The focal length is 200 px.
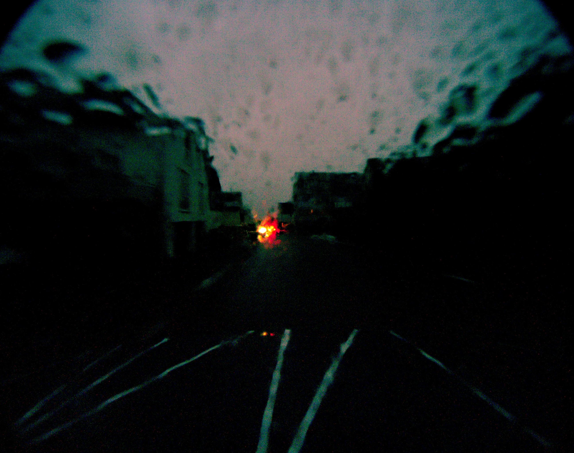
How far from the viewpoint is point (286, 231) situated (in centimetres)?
4078

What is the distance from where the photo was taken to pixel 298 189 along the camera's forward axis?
43714 millimetres

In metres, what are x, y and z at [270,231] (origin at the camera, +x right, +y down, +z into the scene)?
(-4.96, 0.80, 55.45)

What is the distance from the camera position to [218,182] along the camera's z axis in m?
25.0

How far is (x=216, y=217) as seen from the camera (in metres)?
25.2

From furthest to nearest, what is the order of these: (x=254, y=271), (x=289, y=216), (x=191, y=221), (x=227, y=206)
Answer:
(x=289, y=216), (x=227, y=206), (x=191, y=221), (x=254, y=271)

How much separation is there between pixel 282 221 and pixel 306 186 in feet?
87.8

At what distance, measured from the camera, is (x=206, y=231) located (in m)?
16.8

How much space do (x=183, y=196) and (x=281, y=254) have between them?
6546mm

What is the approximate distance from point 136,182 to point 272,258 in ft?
23.2

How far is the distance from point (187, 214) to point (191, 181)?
7.22 feet

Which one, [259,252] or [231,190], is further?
[231,190]

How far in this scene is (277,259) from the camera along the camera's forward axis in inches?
409

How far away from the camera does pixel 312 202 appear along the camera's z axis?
4448cm

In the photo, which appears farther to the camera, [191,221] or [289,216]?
[289,216]

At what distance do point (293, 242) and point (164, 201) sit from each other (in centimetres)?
1421

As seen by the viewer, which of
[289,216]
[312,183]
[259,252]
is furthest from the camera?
[289,216]

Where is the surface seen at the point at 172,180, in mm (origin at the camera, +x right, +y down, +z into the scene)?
(-5518, -2316, 9621)

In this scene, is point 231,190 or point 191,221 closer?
point 191,221

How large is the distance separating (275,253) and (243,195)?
138 feet

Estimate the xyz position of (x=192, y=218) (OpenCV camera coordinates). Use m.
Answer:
(-6.06, -0.67, 12.85)

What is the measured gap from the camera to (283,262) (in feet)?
31.2

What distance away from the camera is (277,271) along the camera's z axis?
7772mm
